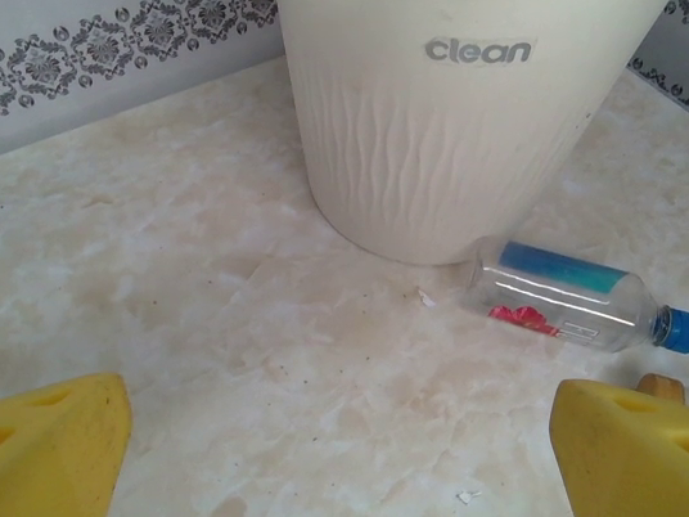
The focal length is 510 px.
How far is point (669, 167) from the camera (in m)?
0.498
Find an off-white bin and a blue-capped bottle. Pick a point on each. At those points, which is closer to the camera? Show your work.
Off-white bin: pixel (451, 79), depth ~ 25.6 cm
Blue-capped bottle: pixel (566, 297), depth ~ 36.6 cm
Comparison: 25.6 < 36.6
Answer: off-white bin
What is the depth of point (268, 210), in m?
0.474
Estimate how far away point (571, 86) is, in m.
0.267
